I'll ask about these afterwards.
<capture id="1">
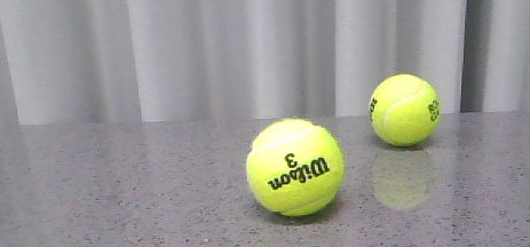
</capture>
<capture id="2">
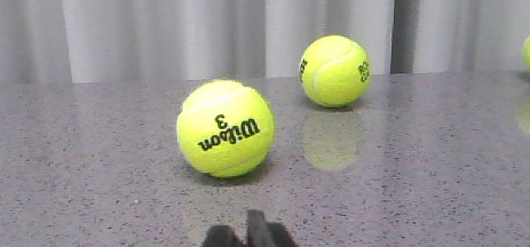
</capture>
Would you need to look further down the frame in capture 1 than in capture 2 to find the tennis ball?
yes
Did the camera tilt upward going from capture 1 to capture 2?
no
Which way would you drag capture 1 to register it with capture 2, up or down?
up
